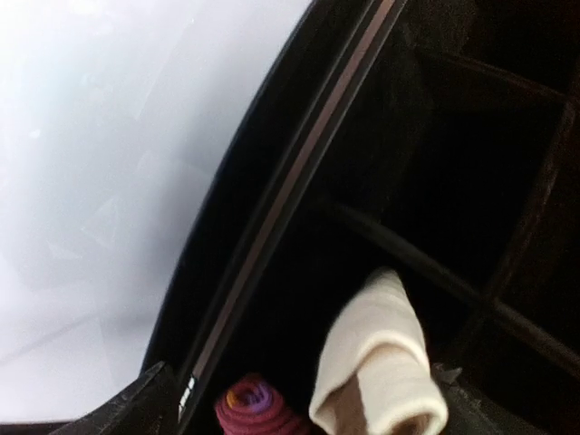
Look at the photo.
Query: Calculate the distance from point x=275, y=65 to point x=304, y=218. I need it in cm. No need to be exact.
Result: About 6 centimeters.
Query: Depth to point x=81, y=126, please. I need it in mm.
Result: About 130 millimeters.
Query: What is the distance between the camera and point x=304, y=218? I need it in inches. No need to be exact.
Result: About 5 inches.
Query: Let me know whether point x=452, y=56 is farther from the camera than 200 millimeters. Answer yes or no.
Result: No.
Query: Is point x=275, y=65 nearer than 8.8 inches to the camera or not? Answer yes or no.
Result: Yes.
